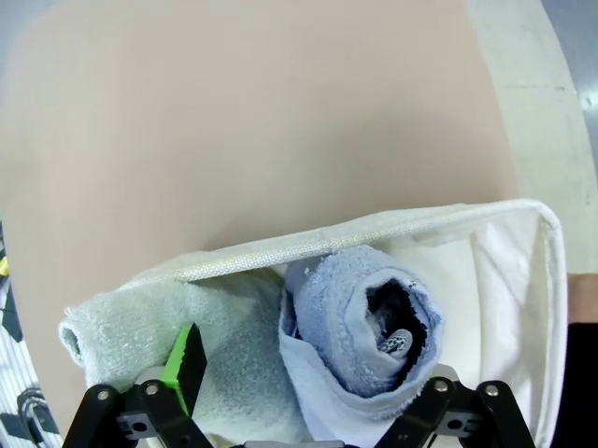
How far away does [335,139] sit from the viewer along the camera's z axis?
28.9 cm

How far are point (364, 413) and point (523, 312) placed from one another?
0.213 metres

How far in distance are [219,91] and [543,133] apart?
1.357m

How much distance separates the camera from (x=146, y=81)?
0.300 m

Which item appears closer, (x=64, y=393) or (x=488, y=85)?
(x=488, y=85)

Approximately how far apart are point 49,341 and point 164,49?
1.202ft

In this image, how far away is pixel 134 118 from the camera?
30.2 centimetres

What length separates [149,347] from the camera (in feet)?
0.364

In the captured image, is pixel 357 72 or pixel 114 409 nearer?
pixel 114 409

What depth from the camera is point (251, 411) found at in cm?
14.9

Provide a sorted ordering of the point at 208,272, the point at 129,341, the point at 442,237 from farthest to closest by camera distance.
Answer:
the point at 442,237, the point at 208,272, the point at 129,341

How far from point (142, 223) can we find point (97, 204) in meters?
0.060

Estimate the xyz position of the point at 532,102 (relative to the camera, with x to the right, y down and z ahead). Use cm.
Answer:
(95.0, -52.5, 108.7)

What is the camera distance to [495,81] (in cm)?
109.0

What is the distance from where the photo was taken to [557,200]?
1.100m

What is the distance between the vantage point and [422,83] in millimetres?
281

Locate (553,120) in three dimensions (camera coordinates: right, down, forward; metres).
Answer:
(1.064, -0.460, 1.085)
